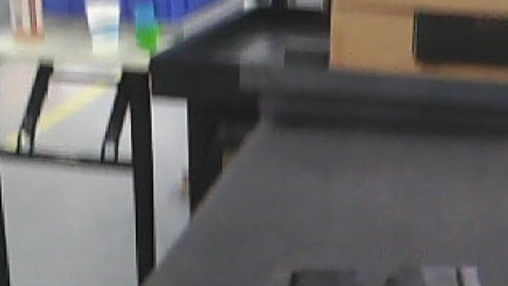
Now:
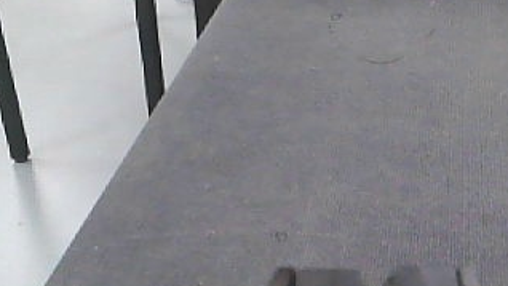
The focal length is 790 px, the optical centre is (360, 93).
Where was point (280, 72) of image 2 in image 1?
[277, 223]
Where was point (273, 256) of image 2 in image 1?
out of view
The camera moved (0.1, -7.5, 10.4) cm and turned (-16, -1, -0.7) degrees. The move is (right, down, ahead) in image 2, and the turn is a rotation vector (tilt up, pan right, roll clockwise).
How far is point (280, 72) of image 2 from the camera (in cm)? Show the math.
In image 1: (277, 223)
Lens distortion: small
Corrected for the turn = (277, 223) rotated by (16, 1, 0.7) degrees = (291, 0)
Shift in y = 0 - 72 = -72 px
Pixels from centre = 0 - 93 = -93 px
Depth = (focal length · move down - pixels from centre · move ahead) / shift = (790 · (-7.5) - (-93) · 10.4) / (-72) = (-5925 - (-967.2)) / (-72) = -4957.8 / (-72) = 68.9 cm
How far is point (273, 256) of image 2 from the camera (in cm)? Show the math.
In image 1: out of view, so can't triangulate
Estimated depth ≈ 49.9 cm
